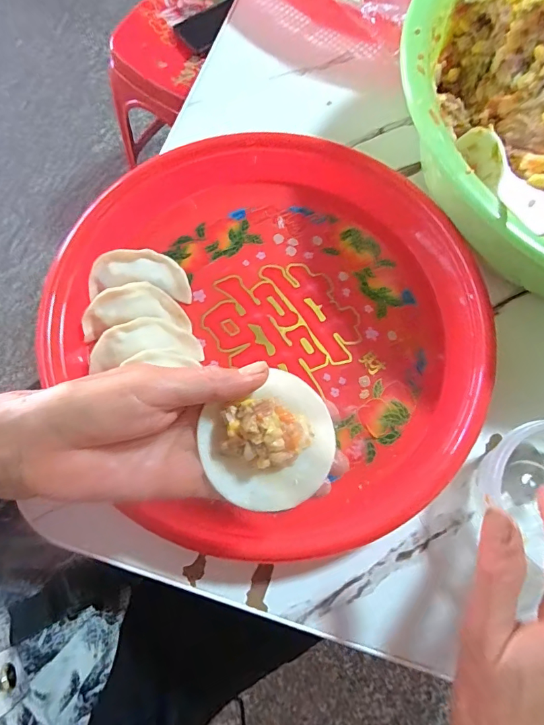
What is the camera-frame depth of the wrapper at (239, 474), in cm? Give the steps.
Edge pixels: (269, 368), (269, 512)
Physical size across the view: about 7.6 cm
Size in pixels = 512 - 368 = 144 px
Focal length: about 420 px
Distance from the camera = focal length * physical size / size in pixels = 420 * 7.6 / 144 = 22.2 cm
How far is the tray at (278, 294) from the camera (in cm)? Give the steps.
Edge pixels: (34, 349), (496, 349)
Physical size across the view: about 35.0 cm
Size in pixels = 496 - 34 = 462 px
Distance from the camera = focal length * physical size / size in pixels = 420 * 35.0 / 462 = 31.8 cm
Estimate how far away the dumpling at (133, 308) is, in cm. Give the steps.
Edge pixels: (82, 327), (188, 317)
Physical size across the view: about 8.0 cm
Size in pixels = sqrt((188 - 82)^2 + (327 - 317)^2) = 106 px
Distance from the camera = focal length * physical size / size in pixels = 420 * 8.0 / 106 = 31.7 cm
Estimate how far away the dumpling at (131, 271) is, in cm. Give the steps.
Edge pixels: (88, 278), (189, 282)
Physical size across the view: about 7.7 cm
Size in pixels = sqrt((189 - 88)^2 + (282 - 278)^2) = 101 px
Distance from the camera = focal length * physical size / size in pixels = 420 * 7.7 / 101 = 32.0 cm
